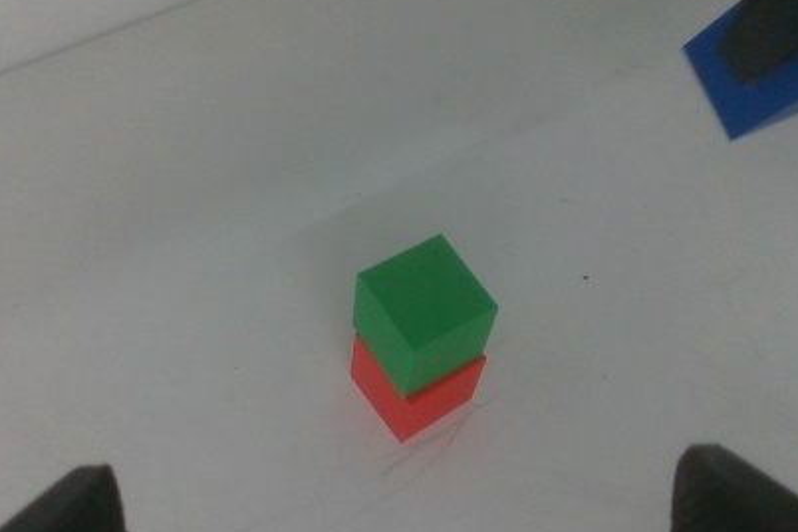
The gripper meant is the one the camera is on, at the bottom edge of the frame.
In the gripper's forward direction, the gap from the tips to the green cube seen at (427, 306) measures 0.286 m.
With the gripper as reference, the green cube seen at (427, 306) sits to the right.
